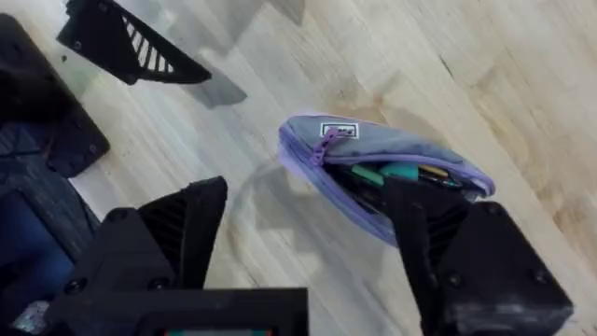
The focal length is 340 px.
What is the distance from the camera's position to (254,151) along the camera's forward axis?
41.1cm

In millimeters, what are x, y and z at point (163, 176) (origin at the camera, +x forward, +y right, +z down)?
(419, -170, 17)

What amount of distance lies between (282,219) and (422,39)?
267mm

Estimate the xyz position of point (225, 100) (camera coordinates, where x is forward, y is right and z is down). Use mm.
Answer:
(408, -92, -75)

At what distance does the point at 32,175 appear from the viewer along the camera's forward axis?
1.372 meters

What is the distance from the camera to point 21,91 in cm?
36.4

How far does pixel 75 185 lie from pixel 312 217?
29.8 centimetres

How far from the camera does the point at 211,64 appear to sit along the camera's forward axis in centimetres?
40.5

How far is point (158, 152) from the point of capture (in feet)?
1.367

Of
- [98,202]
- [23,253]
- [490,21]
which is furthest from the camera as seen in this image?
[23,253]

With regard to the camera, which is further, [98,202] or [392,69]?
[98,202]

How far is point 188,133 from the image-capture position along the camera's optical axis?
0.413m

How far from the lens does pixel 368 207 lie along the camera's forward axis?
0.352 meters

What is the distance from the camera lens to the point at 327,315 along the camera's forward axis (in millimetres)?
423

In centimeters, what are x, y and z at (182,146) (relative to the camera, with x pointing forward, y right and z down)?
(41.5, -14.6, -2.0)

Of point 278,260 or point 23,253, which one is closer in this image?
point 278,260

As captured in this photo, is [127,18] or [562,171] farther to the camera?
[562,171]

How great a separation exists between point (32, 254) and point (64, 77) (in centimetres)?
134.4

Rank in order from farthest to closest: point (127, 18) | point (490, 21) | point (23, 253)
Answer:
point (23, 253) → point (490, 21) → point (127, 18)

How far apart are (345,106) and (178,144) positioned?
0.206m

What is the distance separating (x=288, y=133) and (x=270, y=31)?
135 mm

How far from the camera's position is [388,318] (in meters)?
0.420

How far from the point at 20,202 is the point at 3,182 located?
113 mm
